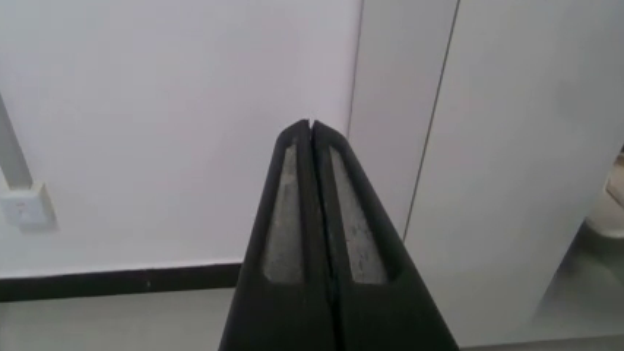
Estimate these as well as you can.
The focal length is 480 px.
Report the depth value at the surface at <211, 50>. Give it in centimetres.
About 62.5 cm.
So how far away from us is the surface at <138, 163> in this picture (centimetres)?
Somewhere near 70.8 cm.
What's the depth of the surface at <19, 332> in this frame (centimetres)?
Looks like 79.8 cm.
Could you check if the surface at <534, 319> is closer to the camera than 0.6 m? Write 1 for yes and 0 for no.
0
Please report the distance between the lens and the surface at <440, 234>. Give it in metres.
The depth is 0.552 m.
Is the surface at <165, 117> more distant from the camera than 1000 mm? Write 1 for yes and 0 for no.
0
